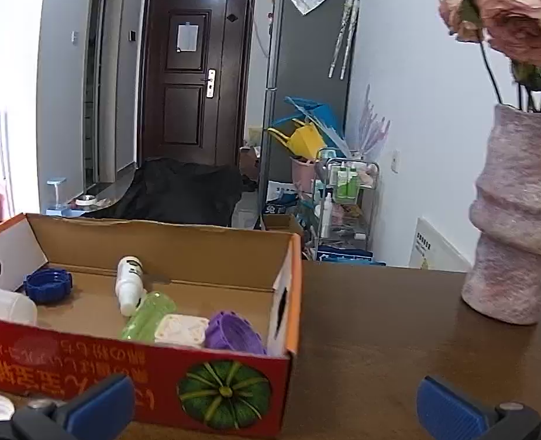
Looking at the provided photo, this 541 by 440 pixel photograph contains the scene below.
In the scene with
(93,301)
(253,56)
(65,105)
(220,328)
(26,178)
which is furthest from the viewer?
(253,56)

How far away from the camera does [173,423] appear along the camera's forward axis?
0.860 ft

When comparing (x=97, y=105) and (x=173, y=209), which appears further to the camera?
(x=97, y=105)

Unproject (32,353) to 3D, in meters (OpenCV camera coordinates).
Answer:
(-0.160, 0.085, 0.251)

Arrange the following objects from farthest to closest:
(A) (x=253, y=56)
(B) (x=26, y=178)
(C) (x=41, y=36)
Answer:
(A) (x=253, y=56) → (B) (x=26, y=178) → (C) (x=41, y=36)

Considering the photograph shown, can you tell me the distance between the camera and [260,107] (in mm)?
4569

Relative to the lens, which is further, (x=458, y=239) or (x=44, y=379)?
(x=458, y=239)

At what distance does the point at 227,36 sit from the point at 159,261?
4.373 metres

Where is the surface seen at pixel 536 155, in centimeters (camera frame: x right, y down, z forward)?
(26.9, -7.4, 38.4)

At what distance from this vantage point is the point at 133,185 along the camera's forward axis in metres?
1.718

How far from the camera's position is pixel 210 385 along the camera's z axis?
247mm

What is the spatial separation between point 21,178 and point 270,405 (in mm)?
2795

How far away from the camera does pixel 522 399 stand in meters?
0.309

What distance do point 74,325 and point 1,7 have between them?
278.5cm

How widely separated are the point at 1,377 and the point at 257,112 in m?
4.499

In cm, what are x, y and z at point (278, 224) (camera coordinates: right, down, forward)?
(4.1, 2.4, 238.5)

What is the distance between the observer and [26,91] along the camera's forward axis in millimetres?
2338

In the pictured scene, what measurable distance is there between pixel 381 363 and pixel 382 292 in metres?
0.147

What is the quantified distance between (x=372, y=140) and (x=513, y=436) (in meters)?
2.179

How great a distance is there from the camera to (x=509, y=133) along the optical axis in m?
0.407

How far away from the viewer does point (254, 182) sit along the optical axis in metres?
3.873

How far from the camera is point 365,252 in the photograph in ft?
6.470

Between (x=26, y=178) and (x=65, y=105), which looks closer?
(x=26, y=178)
